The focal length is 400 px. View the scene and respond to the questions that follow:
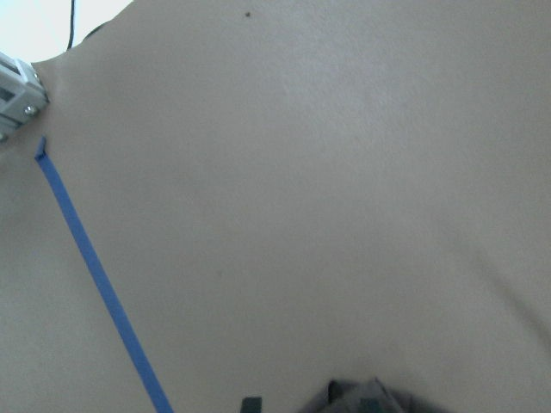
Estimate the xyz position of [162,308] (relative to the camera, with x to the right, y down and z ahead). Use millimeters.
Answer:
(-75, 68, 260)

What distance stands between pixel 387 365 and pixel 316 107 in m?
0.160

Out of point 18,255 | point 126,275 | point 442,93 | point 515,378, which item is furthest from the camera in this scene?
point 18,255

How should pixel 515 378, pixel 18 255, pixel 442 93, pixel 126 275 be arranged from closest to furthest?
pixel 515 378, pixel 442 93, pixel 126 275, pixel 18 255

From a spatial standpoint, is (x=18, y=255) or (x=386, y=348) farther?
(x=18, y=255)

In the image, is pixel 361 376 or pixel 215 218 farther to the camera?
pixel 215 218

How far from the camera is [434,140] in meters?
0.233

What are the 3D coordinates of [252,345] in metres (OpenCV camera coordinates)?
(-0.014, 0.085, 0.240)

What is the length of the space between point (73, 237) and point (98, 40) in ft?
0.513

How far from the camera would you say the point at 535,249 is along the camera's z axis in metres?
0.209

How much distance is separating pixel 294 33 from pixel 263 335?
0.651ft

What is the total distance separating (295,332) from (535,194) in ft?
0.501

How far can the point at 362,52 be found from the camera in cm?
25.4

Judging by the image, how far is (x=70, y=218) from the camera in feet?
0.961

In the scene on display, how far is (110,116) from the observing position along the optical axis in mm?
299

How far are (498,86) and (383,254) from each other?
0.117 meters

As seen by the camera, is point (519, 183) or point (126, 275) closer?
point (519, 183)

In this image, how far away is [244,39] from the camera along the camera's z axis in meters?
0.280

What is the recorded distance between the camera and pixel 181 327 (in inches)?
10.01

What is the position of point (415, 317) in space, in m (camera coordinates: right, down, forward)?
(0.076, 0.061, 0.219)

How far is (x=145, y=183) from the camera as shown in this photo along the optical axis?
0.281 meters

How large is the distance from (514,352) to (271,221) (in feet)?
0.488

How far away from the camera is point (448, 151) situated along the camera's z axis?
229mm
